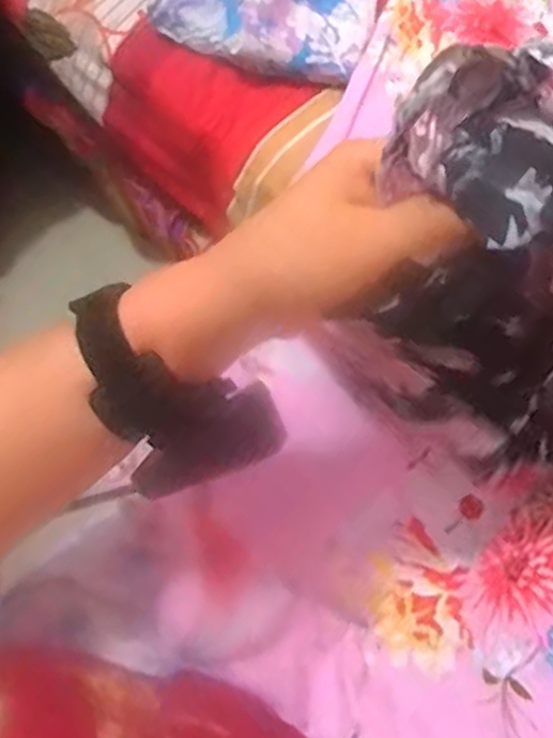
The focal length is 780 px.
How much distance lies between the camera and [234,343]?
1.124ft

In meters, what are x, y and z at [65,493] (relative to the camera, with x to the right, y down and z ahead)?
(-0.095, 0.051, 0.393)

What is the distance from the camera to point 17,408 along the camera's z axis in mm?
370

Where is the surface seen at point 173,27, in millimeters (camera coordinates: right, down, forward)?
(-85, -277, 596)

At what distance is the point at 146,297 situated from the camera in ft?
1.118

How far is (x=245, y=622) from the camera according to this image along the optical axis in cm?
49.3

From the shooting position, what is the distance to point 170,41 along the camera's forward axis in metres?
0.614

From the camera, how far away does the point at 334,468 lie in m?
0.535

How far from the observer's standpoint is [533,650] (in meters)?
0.488

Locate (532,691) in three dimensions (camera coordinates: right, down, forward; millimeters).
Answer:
(144, 170, 480)

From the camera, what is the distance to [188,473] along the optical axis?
15.67 inches

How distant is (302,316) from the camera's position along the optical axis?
33.8cm
